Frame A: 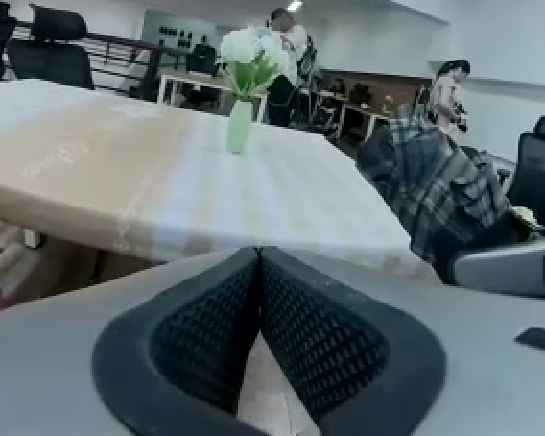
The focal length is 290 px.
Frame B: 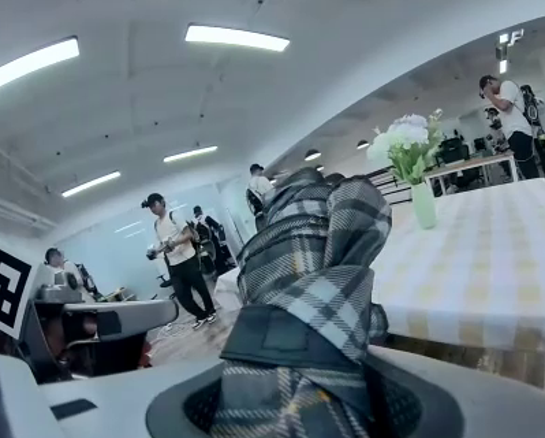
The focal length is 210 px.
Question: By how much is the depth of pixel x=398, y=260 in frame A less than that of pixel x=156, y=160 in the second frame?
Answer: 504 centimeters.

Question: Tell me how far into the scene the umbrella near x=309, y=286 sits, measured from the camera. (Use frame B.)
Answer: 8 centimeters.

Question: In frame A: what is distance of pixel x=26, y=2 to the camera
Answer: 360 centimeters.

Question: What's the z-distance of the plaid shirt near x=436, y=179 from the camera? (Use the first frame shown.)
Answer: 18 centimeters.

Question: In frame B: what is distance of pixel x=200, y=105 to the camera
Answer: 475 centimeters.

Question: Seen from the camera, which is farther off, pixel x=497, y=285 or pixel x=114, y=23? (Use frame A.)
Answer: Pixel x=114, y=23.

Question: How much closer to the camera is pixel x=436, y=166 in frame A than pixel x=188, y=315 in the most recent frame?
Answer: 311 centimeters.

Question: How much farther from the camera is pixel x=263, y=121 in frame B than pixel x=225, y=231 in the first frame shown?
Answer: 501 centimeters.

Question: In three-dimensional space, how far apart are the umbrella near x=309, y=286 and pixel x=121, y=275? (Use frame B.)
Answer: 628 centimeters.

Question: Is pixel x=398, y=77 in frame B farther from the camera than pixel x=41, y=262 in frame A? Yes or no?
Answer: Yes.

